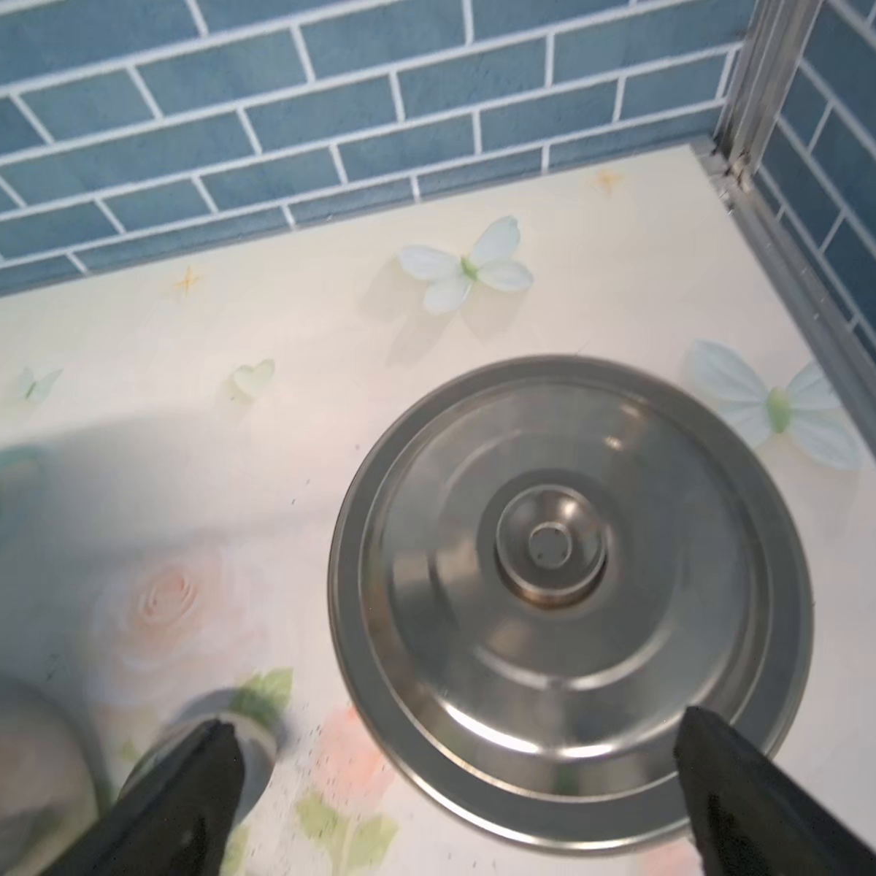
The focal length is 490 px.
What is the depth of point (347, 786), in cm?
25.4
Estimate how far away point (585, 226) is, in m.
0.427
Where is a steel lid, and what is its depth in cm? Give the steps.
Pixel: (571, 570)
Edge pixels: (388, 753), (745, 446)
Apparent size = sqrt((745 - 388)^2 + (753 - 446)^2) = 471 px
Actual size ≈ 26.6 cm
Distance from the camera = focal length * actual size / apparent size = 490 * 26.6 / 471 = 27.7 cm
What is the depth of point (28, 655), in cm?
31.2
